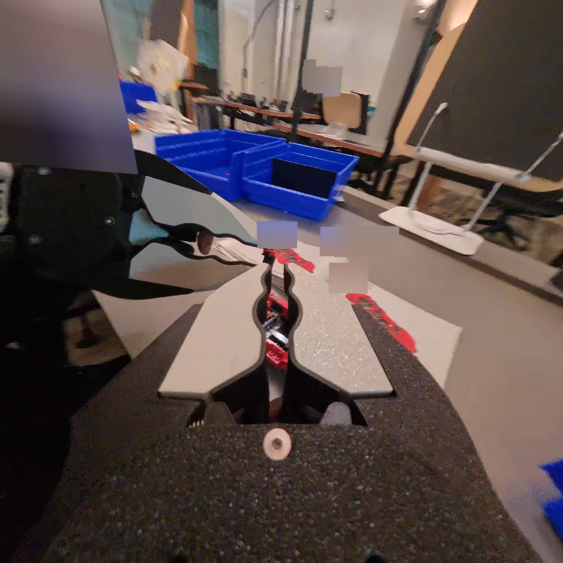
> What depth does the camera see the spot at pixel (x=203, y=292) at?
312 mm
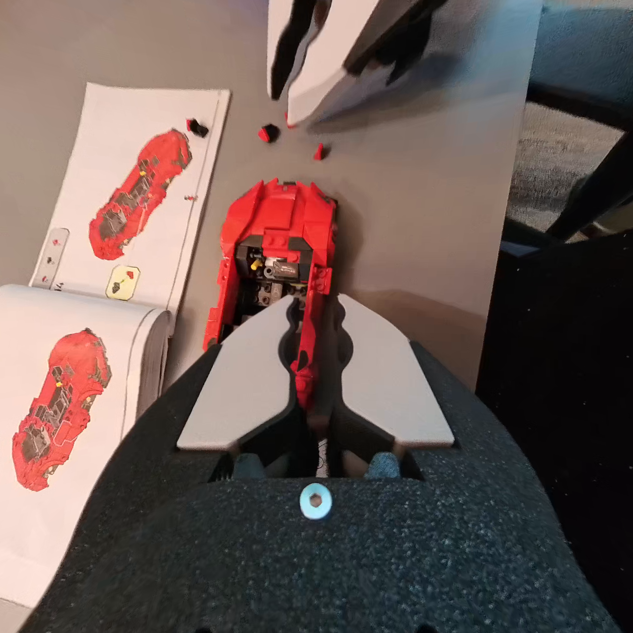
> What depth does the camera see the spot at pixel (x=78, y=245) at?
204 mm
